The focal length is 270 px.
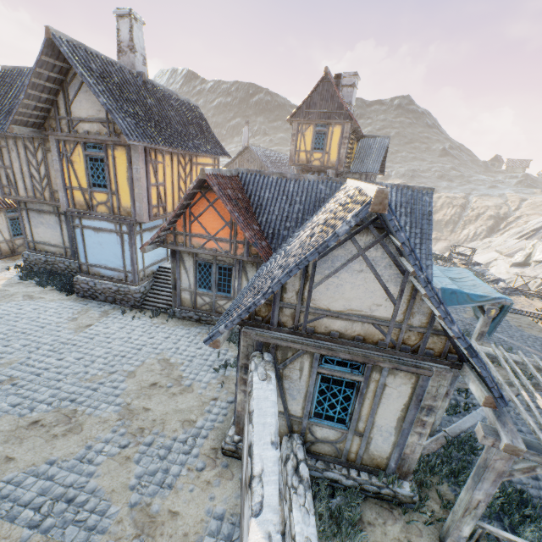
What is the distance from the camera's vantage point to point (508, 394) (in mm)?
5074

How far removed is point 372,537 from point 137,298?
11.3 metres

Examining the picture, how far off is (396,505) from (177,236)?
9.98 meters

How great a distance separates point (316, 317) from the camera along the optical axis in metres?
5.36

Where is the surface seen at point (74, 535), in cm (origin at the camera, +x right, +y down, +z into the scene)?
(-358, 484, 495)

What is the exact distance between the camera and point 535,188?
77.9 m

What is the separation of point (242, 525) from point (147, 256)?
11165mm

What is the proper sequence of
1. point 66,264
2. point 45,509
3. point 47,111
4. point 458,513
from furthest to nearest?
1. point 66,264
2. point 47,111
3. point 45,509
4. point 458,513

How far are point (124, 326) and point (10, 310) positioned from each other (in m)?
5.03

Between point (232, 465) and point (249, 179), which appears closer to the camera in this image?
point (232, 465)

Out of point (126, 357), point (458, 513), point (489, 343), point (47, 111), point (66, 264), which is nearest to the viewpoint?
point (458, 513)

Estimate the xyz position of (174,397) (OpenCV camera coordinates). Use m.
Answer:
(-2.87, 3.75, 8.02)

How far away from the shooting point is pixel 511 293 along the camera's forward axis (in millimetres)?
18750

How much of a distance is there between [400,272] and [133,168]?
10.5 m

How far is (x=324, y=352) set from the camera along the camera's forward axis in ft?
17.4

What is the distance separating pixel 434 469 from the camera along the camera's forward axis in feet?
21.4

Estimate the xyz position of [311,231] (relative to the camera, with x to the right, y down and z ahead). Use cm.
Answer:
(90, -88, 607)

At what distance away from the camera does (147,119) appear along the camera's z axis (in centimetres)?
1102

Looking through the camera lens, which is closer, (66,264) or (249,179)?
(249,179)

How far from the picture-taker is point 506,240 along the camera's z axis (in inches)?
1854

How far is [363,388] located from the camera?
5.40 meters

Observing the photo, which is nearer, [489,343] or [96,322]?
[96,322]

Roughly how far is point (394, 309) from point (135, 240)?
35.3ft
